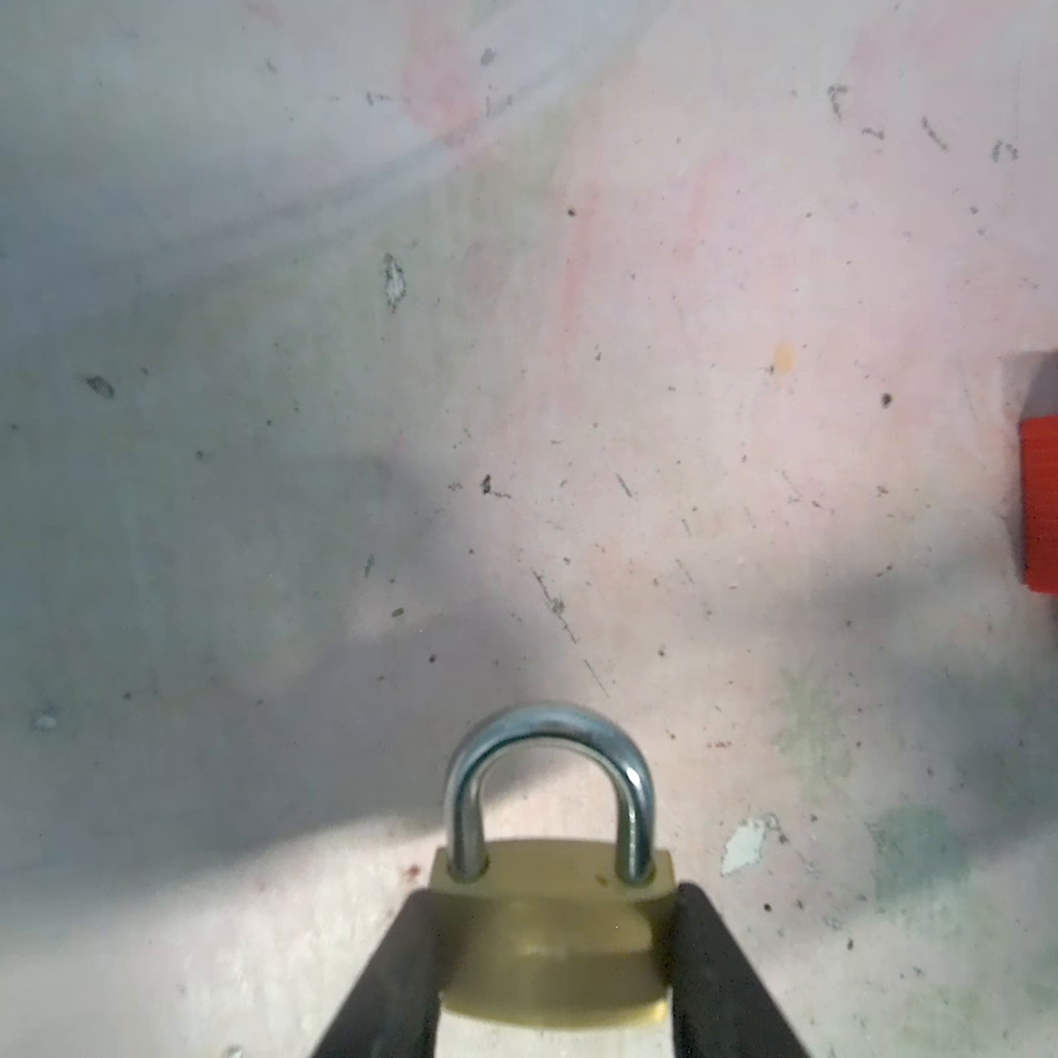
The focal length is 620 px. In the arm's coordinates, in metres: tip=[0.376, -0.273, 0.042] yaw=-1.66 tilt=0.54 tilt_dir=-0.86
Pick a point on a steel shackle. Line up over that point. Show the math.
Steel shackle: at (484, 744)
Spot straight below the gripper: (544, 916)
Offset right in the image ≈ -0.010 m
Offset up in the image ≈ 0.027 m
Image right, in the arm's axes = (cos(yaw), sin(yaw)) = (cos(-1.66), sin(-1.66)) = (-0.089, -0.996)
Image up, in the arm's axes = (-sin(yaw), cos(yaw)) = (0.996, -0.089)
Move = offset right × image right + offset up × image up = -0.010 × (-0.089, -0.996) + 0.027 × (0.996, -0.089) = (0.028, 0.008) m
Target = tip + move = (0.376, -0.273) + (0.028, 0.008) = (0.404, -0.265) m
Distance to move = √(0.028² + 0.008²) = 0.029 m
Lined up before the move (within 0.02 m)? 0.029 ≥ 0.02, so no
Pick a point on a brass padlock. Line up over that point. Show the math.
Brass padlock: at (552, 909)
Spot straight below the gripper: (544, 916)
Offset right in the image ≈ -0.003 m
Offset up in the image ≈ 0.007 m
Image right, in the arm's axes = (cos(yaw), sin(yaw)) = (cos(-1.66), sin(-1.66)) = (-0.089, -0.996)
Image up, in the arm's axes = (-sin(yaw), cos(yaw)) = (0.996, -0.089)
Move = offset right × image right + offset up × image up = -0.003 × (-0.089, -0.996) + 0.007 × (0.996, -0.089) = (0.007, 0.002) m
Target = tip + move = (0.376, -0.273) + (0.007, 0.002) = (0.383, -0.271) m
Distance to move = √(0.007² + 0.002²) = 0.007 m
Lined up before the move (within 0.02 m)? 0.007 < 0.02, so yes
